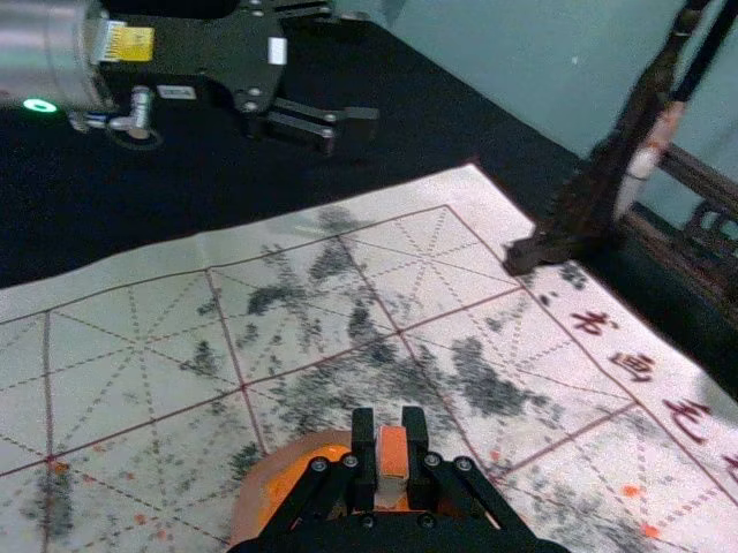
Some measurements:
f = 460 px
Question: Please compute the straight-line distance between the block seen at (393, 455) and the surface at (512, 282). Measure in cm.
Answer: 20.0 cm.

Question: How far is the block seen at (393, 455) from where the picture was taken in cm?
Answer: 14.7 cm.

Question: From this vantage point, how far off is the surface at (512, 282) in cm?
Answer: 31.6 cm.

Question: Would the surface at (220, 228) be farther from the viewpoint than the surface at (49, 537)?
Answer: Yes.

